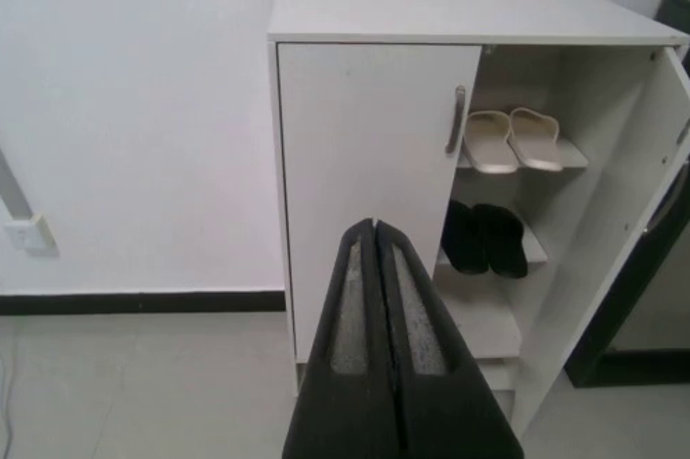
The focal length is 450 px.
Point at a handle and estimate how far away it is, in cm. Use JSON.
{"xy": [460, 89], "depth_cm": 53.4}
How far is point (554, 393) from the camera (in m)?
1.009
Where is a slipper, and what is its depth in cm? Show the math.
Location: (535, 126)
Opposite edges: (510, 139), (556, 139)
Size in the image = 556 - 510 = 46 px
Physical size ≈ 7.3 cm
Distance from the camera = focal length · physical size / size in the image = 450 · 7.3 / 46 = 71.4 cm
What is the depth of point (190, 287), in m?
1.094
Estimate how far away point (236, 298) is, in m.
1.116
